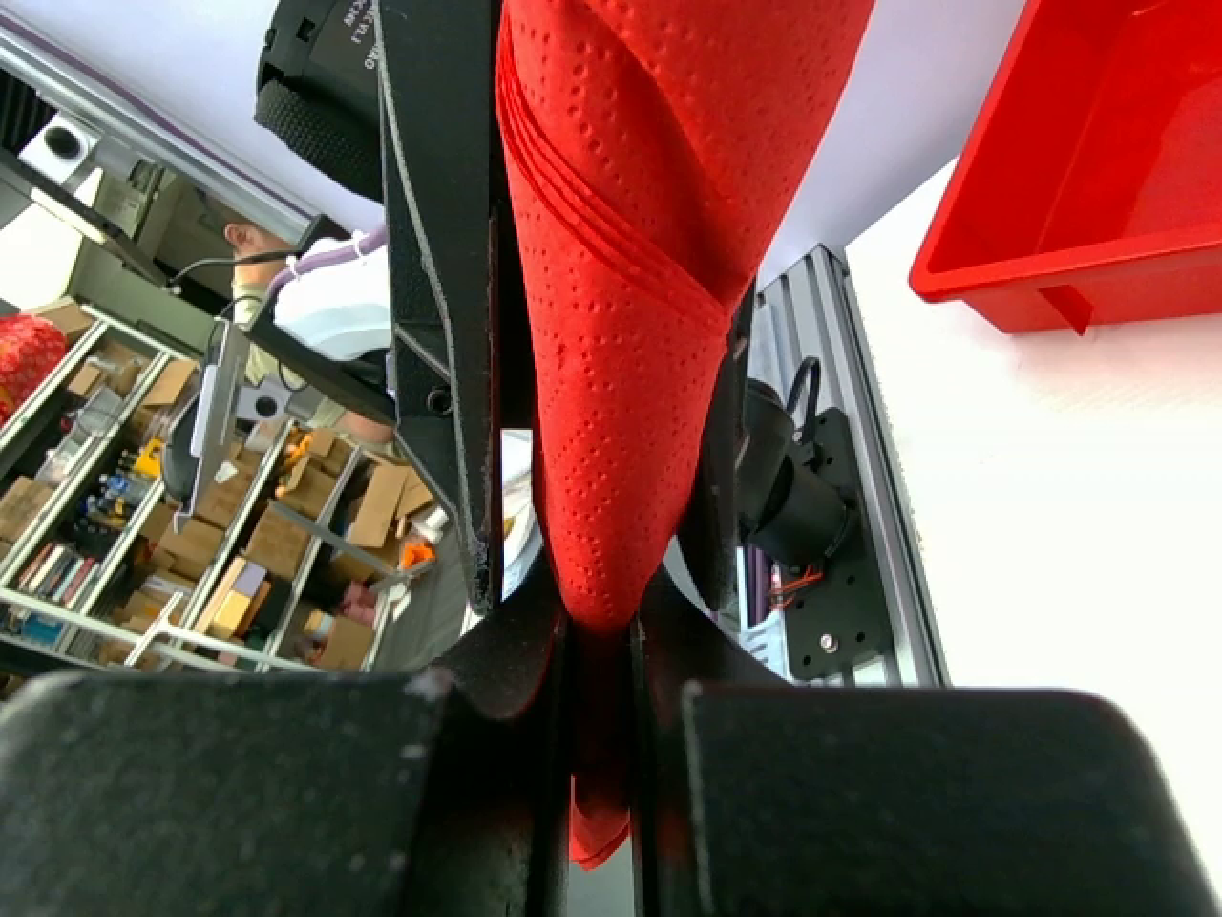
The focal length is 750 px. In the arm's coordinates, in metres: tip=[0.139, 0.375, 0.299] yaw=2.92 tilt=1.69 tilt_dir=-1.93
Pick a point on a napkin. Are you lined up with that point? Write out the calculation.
Napkin: pixel (650, 287)
Going straight down, the gripper lands at: (1207, 909)
Gap right in the image ~ 0.062 m, ignoring height (the point only appears left of the landing spot because of the viewpoint)
Gap up in the image ~ -0.037 m, ignoring height (the point only appears above the landing spot because of the viewpoint)
Image right, in the arm's axes = (cos(yaw), sin(yaw)) = (cos(2.92), sin(2.92)) = (-0.976, 0.220)
Image up, in the arm's axes = (-sin(yaw), cos(yaw)) = (-0.220, -0.976)
Move = gap right * image right + gap up * image up = 0.062 * (-0.976, 0.220) + (-0.037) * (-0.220, -0.976) = (-0.052, 0.050) m
New position = tip + move = (0.139, 0.375) + (-0.052, 0.050) = (0.087, 0.425) m
Length of the move = sqrt((-0.052)**2 + 0.050**2) = 0.072 m
Lined up (within 0.02 m)? 0.072 >= 0.02, so no
